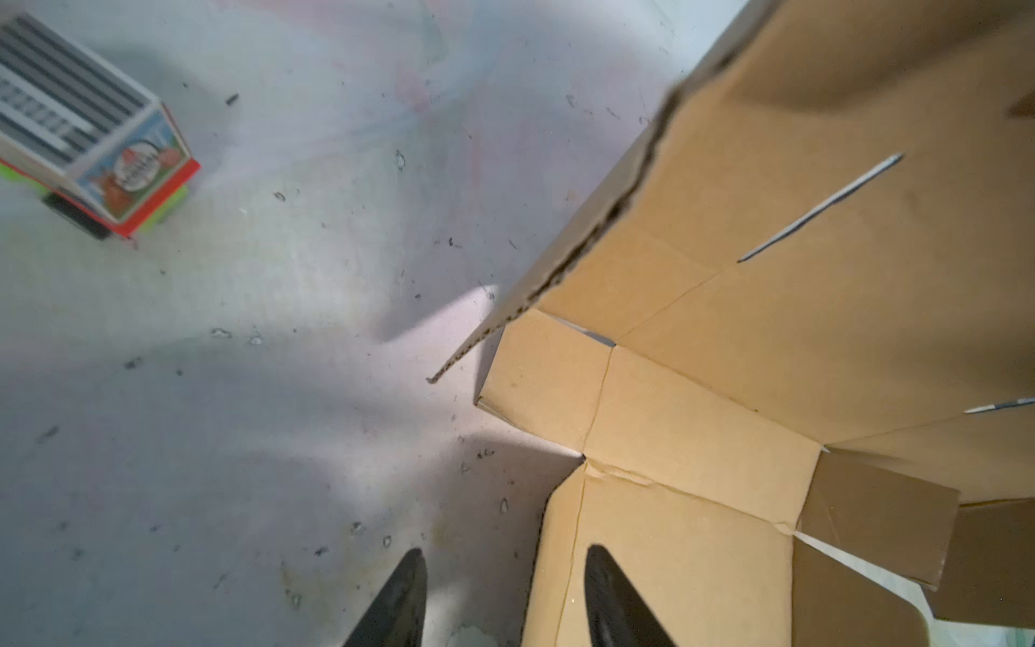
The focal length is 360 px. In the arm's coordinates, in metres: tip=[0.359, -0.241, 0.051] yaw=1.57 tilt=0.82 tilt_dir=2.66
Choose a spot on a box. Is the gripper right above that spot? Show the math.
Box: pixel (767, 317)
Spot straight below the gripper: (448, 533)
Gap right in the image ≈ 0.096 m
Gap up in the image ≈ 0.069 m
Image right, in the arm's axes = (cos(yaw), sin(yaw)) = (cos(1.57), sin(1.57)) = (0.001, 1.000)
Image up, in the arm's axes = (-sin(yaw), cos(yaw)) = (-1.000, 0.001)
Move = gap right · image right + gap up · image up = 0.096 · (0.001, 1.000) + 0.069 · (-1.000, 0.001) = (-0.069, 0.096) m
Goal = tip + move = (0.359, -0.241) + (-0.069, 0.096) = (0.290, -0.145) m
Distance to move = √((-0.069)² + 0.096²) = 0.118 m
Lined up (within 0.02 m)? 0.118 ≥ 0.02, so no
